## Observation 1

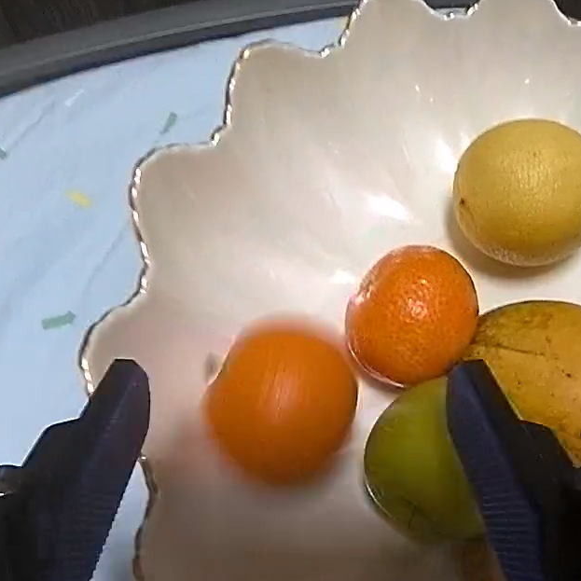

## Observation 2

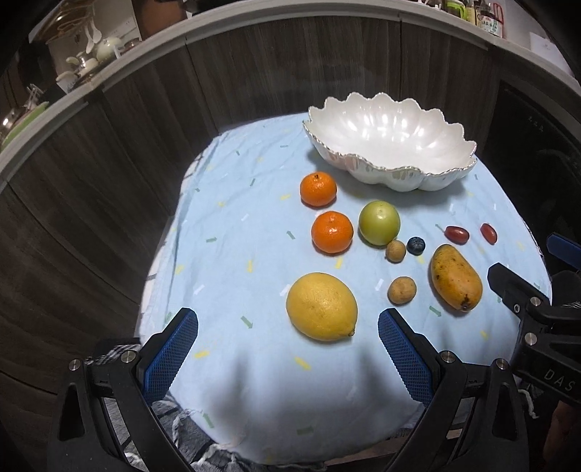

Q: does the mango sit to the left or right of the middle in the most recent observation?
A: right
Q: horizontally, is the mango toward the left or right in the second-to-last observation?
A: right
